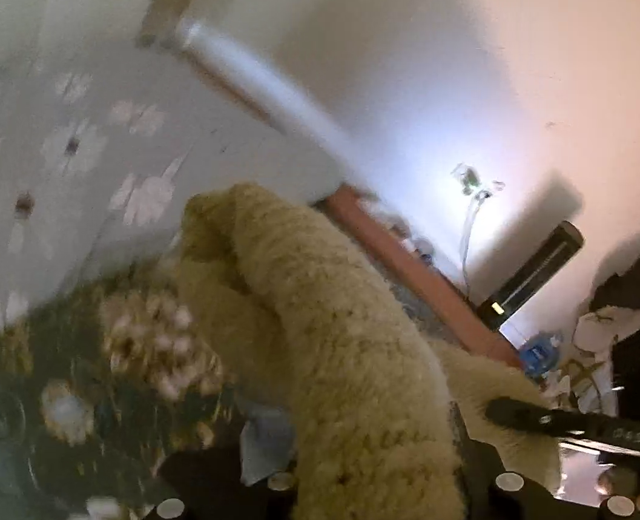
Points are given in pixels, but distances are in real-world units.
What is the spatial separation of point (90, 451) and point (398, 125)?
1.330 m

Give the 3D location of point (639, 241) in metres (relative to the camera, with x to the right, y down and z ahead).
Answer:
(1.074, -0.105, 0.927)

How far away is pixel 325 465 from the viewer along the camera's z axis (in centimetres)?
7.2

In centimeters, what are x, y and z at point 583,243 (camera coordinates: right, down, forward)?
(88.8, -8.2, 103.9)

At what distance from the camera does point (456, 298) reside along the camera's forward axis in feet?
2.944

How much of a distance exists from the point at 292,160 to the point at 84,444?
0.727 meters

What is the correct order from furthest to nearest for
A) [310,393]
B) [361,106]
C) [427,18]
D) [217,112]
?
1. [361,106]
2. [427,18]
3. [217,112]
4. [310,393]

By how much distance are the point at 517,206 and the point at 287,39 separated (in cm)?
118.0

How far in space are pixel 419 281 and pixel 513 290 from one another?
0.508m

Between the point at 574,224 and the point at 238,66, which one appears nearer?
the point at 574,224

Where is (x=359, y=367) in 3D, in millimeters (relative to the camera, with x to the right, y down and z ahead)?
(9, 26, 88)

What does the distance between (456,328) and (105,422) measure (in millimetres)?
732

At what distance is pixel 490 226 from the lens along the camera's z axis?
1.234 m

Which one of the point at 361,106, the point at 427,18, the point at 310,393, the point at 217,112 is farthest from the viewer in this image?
the point at 361,106

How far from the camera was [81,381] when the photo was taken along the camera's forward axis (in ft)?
1.266

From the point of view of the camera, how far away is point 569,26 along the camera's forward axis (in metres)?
0.845

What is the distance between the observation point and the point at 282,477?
0.077 m

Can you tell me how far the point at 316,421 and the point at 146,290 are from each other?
52.1 centimetres

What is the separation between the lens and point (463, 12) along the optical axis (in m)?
1.026

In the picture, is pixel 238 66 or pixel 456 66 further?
pixel 238 66

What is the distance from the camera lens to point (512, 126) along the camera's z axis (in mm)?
1073

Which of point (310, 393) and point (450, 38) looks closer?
point (310, 393)

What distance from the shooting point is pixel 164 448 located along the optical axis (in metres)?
0.378
